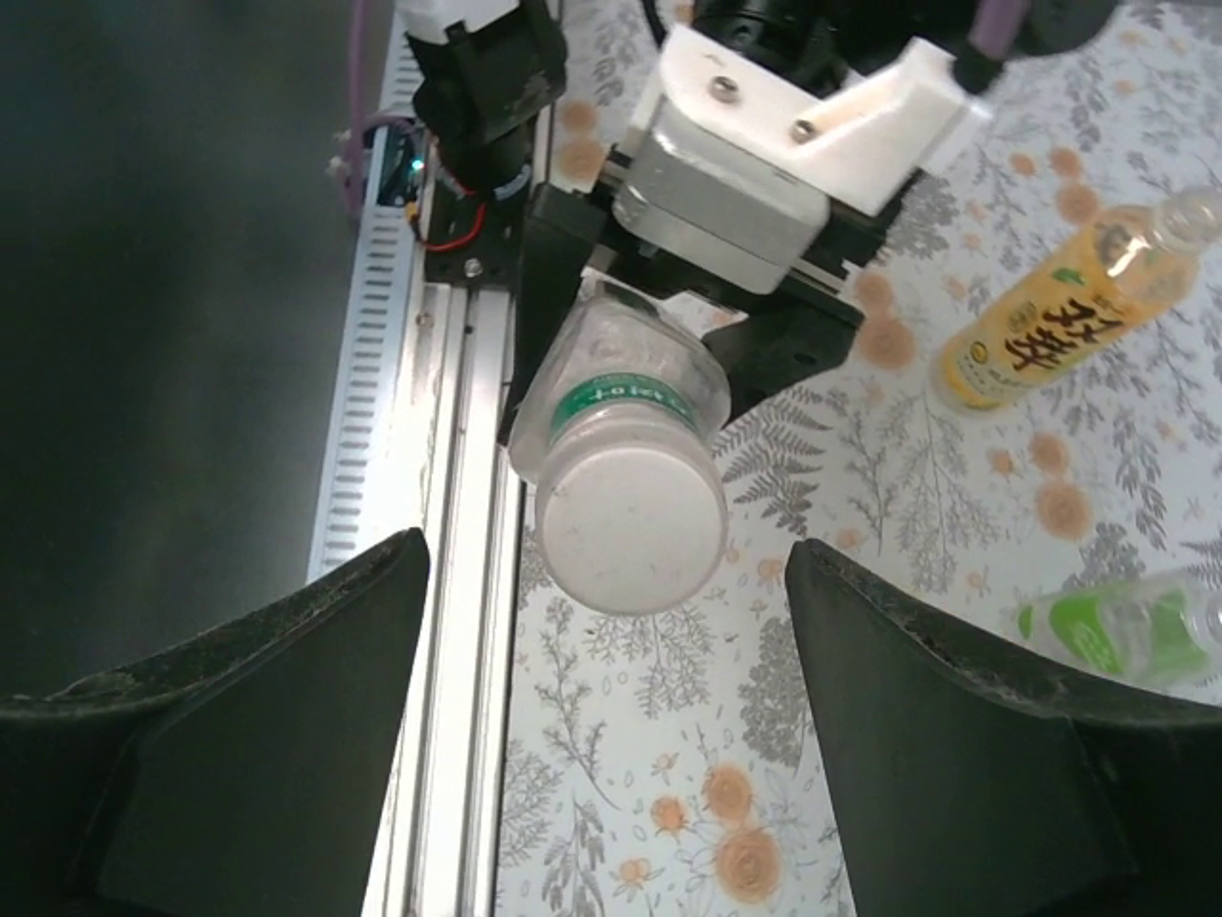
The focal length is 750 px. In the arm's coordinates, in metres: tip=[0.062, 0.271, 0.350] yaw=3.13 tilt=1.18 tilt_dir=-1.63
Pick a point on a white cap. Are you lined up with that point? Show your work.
White cap: at (631, 507)
Going straight down, the gripper lands at: (605, 552)
Error right in the image ≈ 0.004 m
Error up in the image ≈ 0.008 m
Image right, in the arm's axes = (cos(yaw), sin(yaw)) = (cos(3.13), sin(3.13)) = (-1.000, 0.012)
Image up, in the arm's axes = (-sin(yaw), cos(yaw)) = (-0.012, -1.000)
Move = error right × image right + error up × image up = 0.004 × (-1.000, 0.012) + 0.008 × (-0.012, -1.000) = (-0.004, -0.008) m
New position = tip + move = (0.062, 0.271) + (-0.004, -0.008) = (0.058, 0.263) m
Distance to move = √((-0.004)² + (-0.008)²) = 0.009 m
Lined up (within 0.02 m)? 0.009 < 0.02, so yes
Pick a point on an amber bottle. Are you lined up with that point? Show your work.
Amber bottle: at (1070, 316)
Going straight down, the gripper lands at: (605, 552)
Error right in the image ≈ 0.274 m
Error up in the image ≈ 0.173 m
Image right, in the arm's axes = (cos(yaw), sin(yaw)) = (cos(3.13), sin(3.13)) = (-1.000, 0.012)
Image up, in the arm's axes = (-sin(yaw), cos(yaw)) = (-0.012, -1.000)
Move = error right × image right + error up × image up = 0.274 × (-1.000, 0.012) + 0.173 × (-0.012, -1.000) = (-0.276, -0.170) m
New position = tip + move = (0.062, 0.271) + (-0.276, -0.170) = (-0.214, 0.101) m
Distance to move = √((-0.276)² + (-0.170)²) = 0.324 m
Lined up (within 0.02 m)? 0.324 ≥ 0.02, so no
